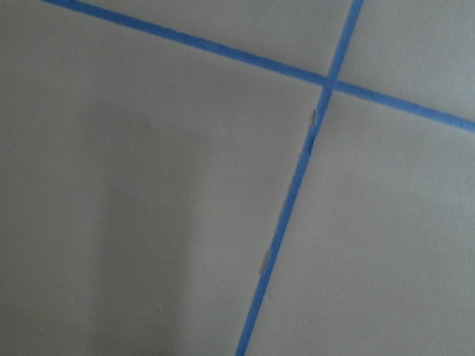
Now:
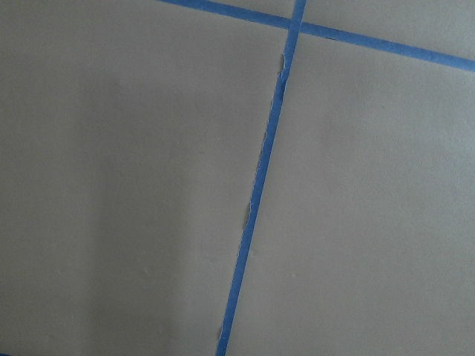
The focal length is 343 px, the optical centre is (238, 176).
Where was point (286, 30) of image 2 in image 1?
[321, 87]
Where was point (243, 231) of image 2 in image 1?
[260, 276]
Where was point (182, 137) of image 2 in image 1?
[209, 181]
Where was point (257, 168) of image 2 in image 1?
[280, 217]
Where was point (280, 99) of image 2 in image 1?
[308, 152]
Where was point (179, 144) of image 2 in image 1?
[206, 187]
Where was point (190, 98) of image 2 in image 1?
[220, 144]
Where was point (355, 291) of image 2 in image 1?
[364, 343]
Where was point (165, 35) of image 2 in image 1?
[201, 81]
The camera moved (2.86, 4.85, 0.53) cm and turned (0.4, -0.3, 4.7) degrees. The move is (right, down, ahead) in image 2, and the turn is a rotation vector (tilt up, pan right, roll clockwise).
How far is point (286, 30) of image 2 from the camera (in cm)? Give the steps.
Match in image 1: (321, 87)
Lens distortion: small
With the camera's turn undone = (321, 87) rotated by (-0.4, 0.3, -4.7) degrees = (315, 83)
Disparity in y = 83 − 30 = 53 px
Pixels from centre = 83 − 176 = -93 px
Depth = (focal length × move down − pixels from centre × move ahead) ÷ disparity = (343 × 4.85 − (-93) × 0.53) ÷ 53 = (1663.55 − (-49.29)) ÷ 53 = 1712.84 ÷ 53 = 32.3 cm
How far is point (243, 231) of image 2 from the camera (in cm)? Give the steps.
Match in image 1: (260, 276)
Lens distortion: small
With the camera's turn undone = (260, 276) rotated by (-0.4, 0.3, -4.7) degrees = (270, 276)
Disparity in y = 276 − 231 = 45 px
Pixels from centre = 276 − 176 = 100 px
Depth = (focal length × move down − pixels from centre × move ahead) ÷ disparity = (343 × 4.85 − 100 × 0.53) ÷ 45 = (1663.55 − 53) ÷ 45 = 1610.55 ÷ 45 = 35.8 cm
